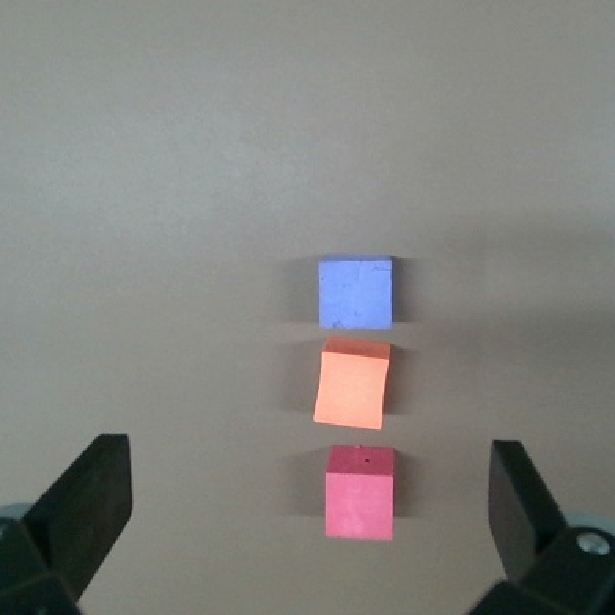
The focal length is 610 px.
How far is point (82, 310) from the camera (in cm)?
59.8
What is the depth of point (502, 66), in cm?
55.4
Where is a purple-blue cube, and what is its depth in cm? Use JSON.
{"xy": [356, 283], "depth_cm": 52.0}
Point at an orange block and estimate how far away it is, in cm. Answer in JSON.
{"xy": [353, 364], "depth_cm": 52.7}
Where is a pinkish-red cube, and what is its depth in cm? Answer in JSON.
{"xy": [360, 472], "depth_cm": 53.7}
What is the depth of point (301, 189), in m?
0.575
